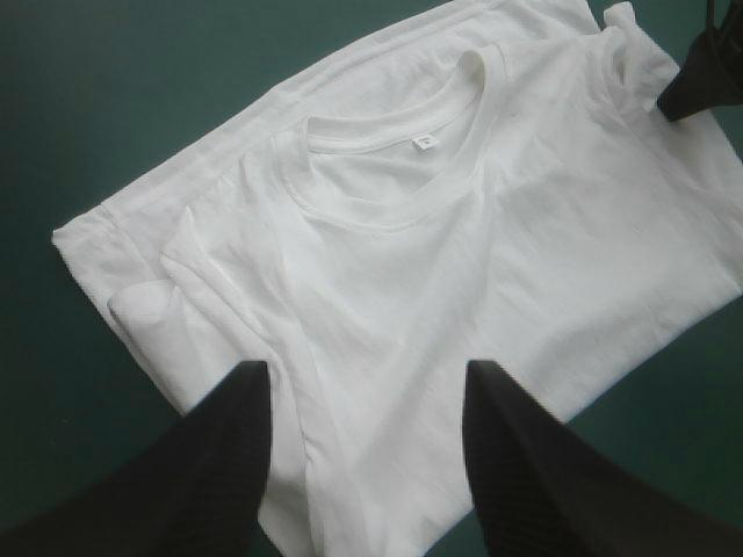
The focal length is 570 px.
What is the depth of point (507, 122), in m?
0.441
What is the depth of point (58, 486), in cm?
32.4
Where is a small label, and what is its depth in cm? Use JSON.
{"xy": [424, 142], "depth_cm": 42.3}
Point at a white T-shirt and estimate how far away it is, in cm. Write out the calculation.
Location: (512, 219)
Opposite edges: (388, 113), (563, 418)
Size in pixels = sqrt((563 - 388)**2 + (418 - 113)**2) = 352 px
Actual size ~ 24.4 cm
Depth = focal length * actual size / size in pixels = 570 * 24.4 / 352 = 39.5 cm
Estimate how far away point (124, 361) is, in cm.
34.9
